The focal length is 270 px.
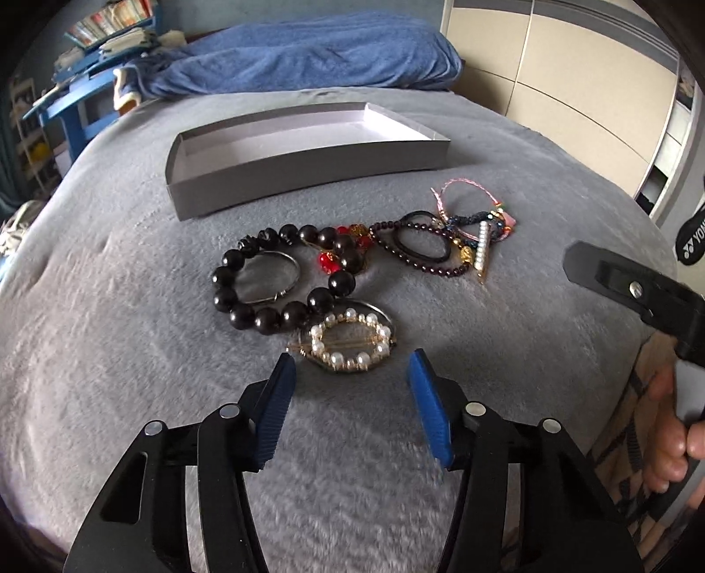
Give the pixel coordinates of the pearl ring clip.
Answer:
(350,342)

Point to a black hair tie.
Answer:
(423, 238)

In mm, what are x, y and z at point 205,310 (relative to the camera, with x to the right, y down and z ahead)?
(-84, 10, 138)

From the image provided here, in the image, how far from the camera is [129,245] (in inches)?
6.68

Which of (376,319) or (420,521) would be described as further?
(376,319)

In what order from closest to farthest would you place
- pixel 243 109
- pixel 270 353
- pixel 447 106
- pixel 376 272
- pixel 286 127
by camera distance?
pixel 270 353 → pixel 376 272 → pixel 286 127 → pixel 243 109 → pixel 447 106

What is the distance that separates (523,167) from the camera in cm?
35.1

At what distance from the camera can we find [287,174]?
20.5 centimetres

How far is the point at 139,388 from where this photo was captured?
0.330ft

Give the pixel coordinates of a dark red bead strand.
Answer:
[423, 260]

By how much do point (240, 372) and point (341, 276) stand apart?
0.229 ft

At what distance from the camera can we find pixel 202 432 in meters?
0.06

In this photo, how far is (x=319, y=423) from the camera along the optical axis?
10.4 cm

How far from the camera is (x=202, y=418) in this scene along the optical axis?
0.325 ft

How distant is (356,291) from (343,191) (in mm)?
113

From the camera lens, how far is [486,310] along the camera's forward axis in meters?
0.15

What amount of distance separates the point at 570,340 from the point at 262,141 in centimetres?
39.0

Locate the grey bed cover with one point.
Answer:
[110,353]

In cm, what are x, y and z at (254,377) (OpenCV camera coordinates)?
(-4.6, 4.0, 11.6)

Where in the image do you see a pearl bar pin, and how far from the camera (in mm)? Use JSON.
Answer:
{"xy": [483, 249], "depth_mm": 182}

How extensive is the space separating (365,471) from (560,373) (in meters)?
0.13

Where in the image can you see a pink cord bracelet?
[467, 199]

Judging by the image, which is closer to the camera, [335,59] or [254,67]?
[254,67]
